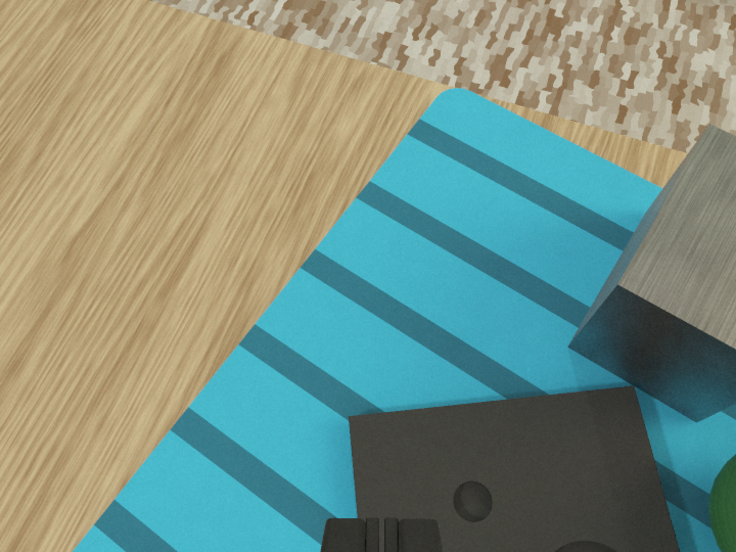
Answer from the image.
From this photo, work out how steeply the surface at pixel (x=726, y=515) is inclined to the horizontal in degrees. around 79 degrees
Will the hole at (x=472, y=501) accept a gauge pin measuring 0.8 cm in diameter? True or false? true
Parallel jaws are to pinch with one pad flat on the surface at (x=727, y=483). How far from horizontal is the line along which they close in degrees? around 10 degrees
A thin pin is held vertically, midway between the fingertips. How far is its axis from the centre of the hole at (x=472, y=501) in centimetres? around 4.8 cm
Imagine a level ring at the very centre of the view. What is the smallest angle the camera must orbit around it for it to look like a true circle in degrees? around 24 degrees
